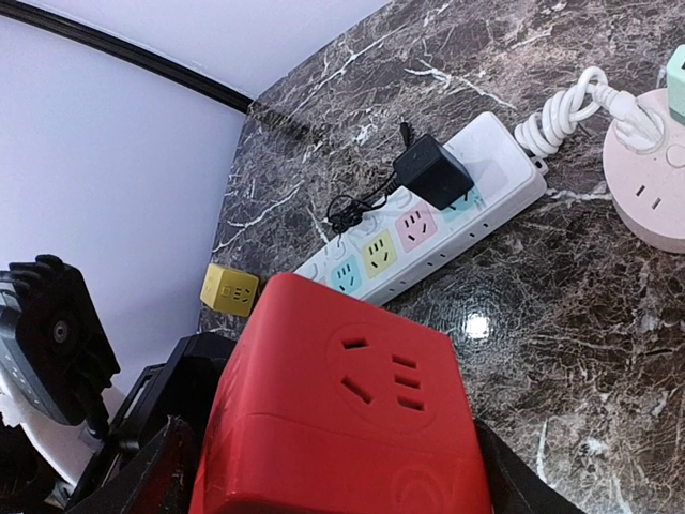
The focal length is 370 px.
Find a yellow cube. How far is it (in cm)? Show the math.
Pixel: (229, 289)
Endpoints: (223, 311), (234, 270)
Apparent span = sqrt((234 - 223)^2 + (311 - 270)^2) = 42 px
True span ≈ 5.9 cm
Depth = focal length * true span / apparent span = 370 * 5.9 / 42 = 52.0 cm
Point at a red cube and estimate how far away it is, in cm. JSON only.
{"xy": [340, 414], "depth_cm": 6.5}
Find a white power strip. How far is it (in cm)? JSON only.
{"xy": [402, 240], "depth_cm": 29.1}
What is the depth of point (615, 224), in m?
0.189
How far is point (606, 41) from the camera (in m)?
0.205
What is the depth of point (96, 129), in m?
0.590
